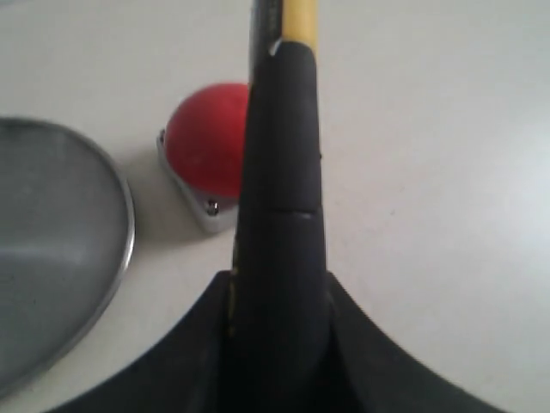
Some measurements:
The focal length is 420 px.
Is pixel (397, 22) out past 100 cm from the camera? nope
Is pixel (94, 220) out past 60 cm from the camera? nope
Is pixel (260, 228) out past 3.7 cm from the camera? yep
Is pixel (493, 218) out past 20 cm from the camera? yep
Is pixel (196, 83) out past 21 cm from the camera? yep
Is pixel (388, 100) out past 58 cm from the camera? nope
